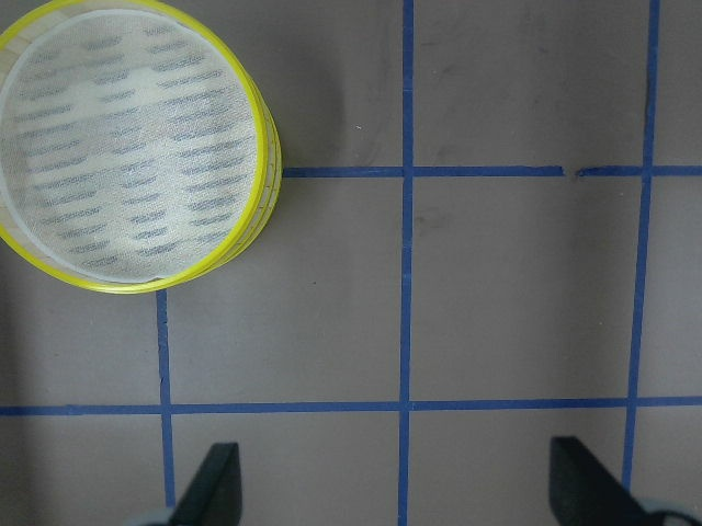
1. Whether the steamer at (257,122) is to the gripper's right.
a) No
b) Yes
a
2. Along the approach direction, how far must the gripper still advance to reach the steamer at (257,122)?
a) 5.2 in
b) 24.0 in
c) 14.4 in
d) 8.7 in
d
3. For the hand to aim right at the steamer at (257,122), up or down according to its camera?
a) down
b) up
b
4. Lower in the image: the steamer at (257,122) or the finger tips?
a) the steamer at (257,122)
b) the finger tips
b
